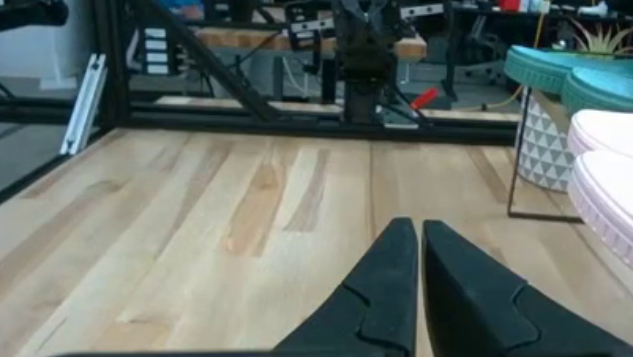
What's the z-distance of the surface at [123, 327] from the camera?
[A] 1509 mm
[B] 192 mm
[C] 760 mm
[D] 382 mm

[D]

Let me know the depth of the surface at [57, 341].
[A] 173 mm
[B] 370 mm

[B]

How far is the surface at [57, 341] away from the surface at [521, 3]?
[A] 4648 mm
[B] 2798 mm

[A]

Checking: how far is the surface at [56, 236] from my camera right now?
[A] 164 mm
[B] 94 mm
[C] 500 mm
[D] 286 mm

[C]

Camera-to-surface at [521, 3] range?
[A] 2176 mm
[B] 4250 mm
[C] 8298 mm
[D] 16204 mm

[B]

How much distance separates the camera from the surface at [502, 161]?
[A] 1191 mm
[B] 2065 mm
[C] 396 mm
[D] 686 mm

[D]

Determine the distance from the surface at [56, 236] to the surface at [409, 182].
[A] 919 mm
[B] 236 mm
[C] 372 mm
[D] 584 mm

[C]

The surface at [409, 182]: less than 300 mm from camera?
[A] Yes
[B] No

[B]

